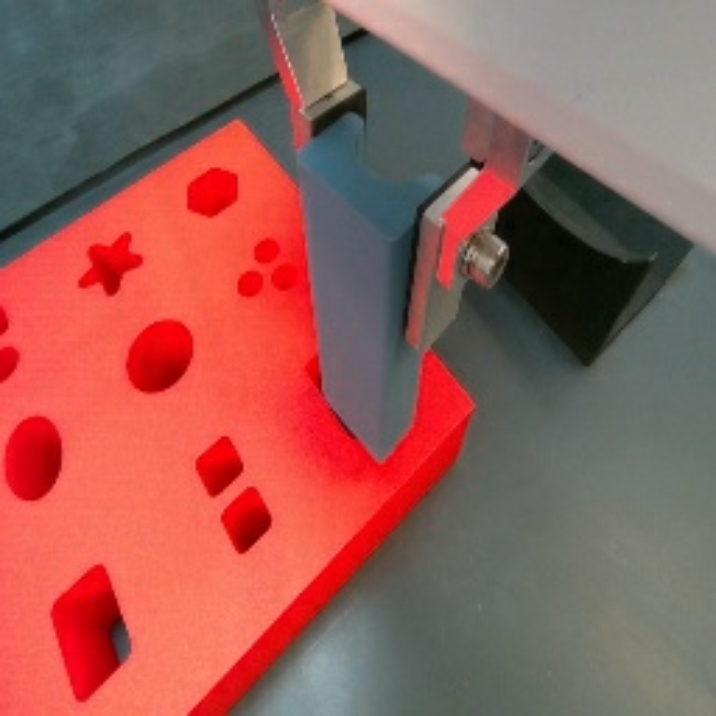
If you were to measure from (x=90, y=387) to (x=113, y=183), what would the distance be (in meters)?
0.20

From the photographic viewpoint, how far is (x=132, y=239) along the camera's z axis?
0.27 metres

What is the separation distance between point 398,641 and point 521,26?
210 millimetres

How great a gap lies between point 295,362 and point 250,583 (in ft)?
0.28

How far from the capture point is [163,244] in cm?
26.6

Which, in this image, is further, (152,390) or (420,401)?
(152,390)

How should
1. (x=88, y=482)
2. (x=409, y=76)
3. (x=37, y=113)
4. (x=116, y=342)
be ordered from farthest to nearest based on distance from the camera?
1. (x=409, y=76)
2. (x=37, y=113)
3. (x=116, y=342)
4. (x=88, y=482)

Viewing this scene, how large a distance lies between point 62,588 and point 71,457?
47 mm

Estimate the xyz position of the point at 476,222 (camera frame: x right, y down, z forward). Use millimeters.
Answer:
(30, -24, 102)

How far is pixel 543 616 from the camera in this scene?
0.722 feet

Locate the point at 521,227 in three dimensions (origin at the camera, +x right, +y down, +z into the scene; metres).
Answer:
(0.110, -0.064, 0.278)

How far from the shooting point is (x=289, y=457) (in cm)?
20.8

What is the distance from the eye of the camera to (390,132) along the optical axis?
1.245ft

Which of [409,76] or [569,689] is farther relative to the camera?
[409,76]

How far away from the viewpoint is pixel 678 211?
0.06m

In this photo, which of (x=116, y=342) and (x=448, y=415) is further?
(x=116, y=342)

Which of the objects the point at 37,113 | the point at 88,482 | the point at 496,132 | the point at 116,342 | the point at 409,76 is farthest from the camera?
the point at 409,76

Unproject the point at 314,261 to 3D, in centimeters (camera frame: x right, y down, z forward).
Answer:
(-1.1, -2.4, 14.3)

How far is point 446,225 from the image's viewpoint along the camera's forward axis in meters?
0.11

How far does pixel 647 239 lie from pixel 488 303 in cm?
11.5

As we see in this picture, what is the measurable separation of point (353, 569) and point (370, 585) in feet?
0.04

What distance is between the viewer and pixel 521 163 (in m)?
0.09

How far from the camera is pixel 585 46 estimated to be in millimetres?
61
